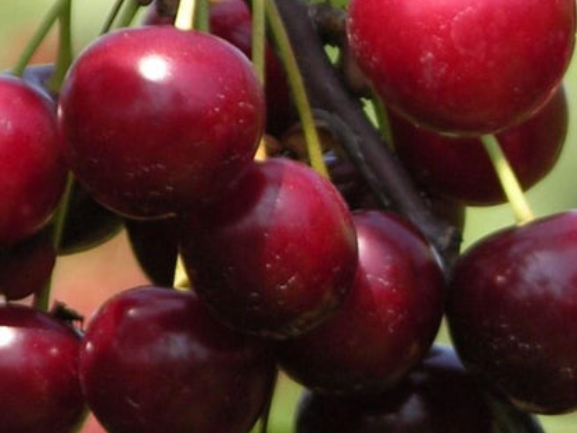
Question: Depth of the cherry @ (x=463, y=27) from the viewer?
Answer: approximately 28.7cm

